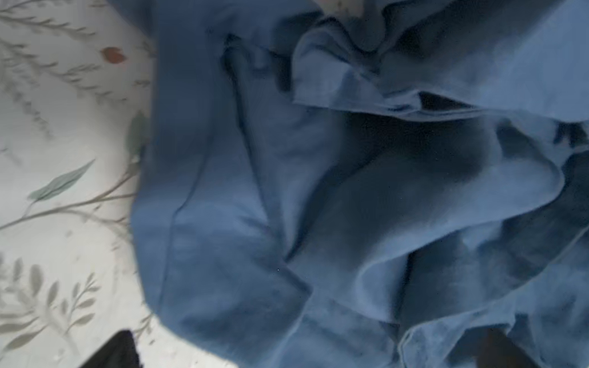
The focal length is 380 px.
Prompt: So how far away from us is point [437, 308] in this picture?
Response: 16.8 centimeters

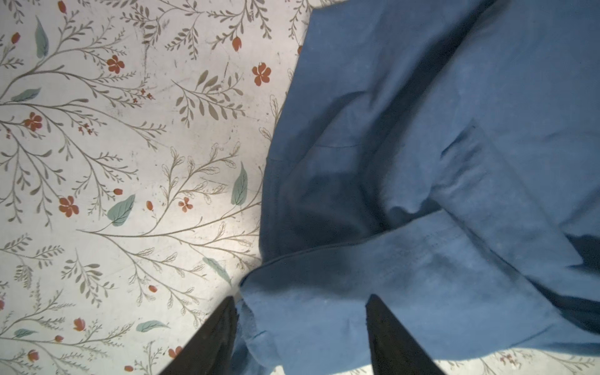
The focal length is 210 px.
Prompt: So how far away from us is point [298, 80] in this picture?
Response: 17.4 centimeters

